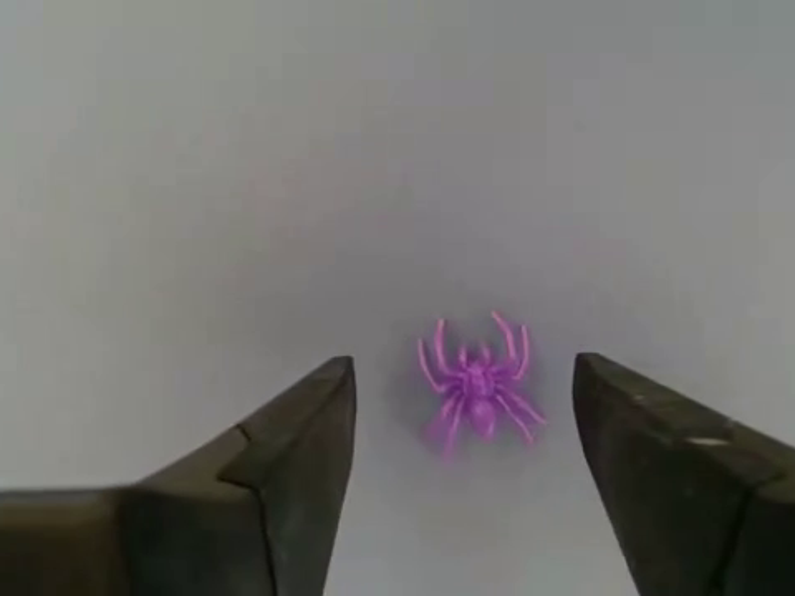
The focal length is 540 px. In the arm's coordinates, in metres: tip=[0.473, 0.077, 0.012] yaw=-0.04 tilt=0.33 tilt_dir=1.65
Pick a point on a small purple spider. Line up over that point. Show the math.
Small purple spider: pixel (476, 394)
Spot straight below the gripper: (462, 379)
Error right in the picture ≈ 0.003 m
Error up in the picture ≈ -0.003 m
Picture right, in the arm's axes = (cos(yaw), sin(yaw)) = (cos(-0.04), sin(-0.04)) = (0.999, -0.040)
Picture up, in the arm's axes = (-sin(yaw), cos(yaw)) = (0.040, 0.999)
Move = error right × picture right + error up × picture up = 0.003 × (0.999, -0.040) + (-0.003) × (0.040, 0.999) = (0.003, -0.003) m
Goal = tip + move = (0.473, 0.077) + (0.003, -0.003) = (0.476, 0.074) m
Length of the move = √(0.003² + (-0.003)²) = 0.004 m
Lined up already (within 0.02 m)? 0.004 < 0.02, so yes
